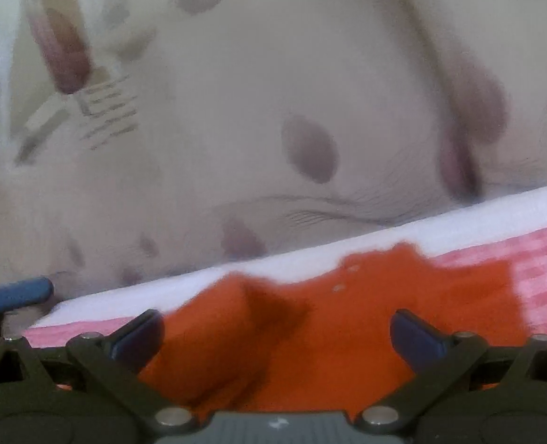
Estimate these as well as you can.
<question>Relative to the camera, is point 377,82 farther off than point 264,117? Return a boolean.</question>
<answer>False</answer>
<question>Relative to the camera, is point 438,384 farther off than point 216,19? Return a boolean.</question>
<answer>False</answer>
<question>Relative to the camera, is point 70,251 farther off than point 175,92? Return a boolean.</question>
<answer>True</answer>
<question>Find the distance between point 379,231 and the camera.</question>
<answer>Roughly 369 mm</answer>
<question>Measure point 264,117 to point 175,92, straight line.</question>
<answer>Roughly 130 mm</answer>
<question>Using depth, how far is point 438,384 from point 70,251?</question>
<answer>Roughly 754 mm</answer>
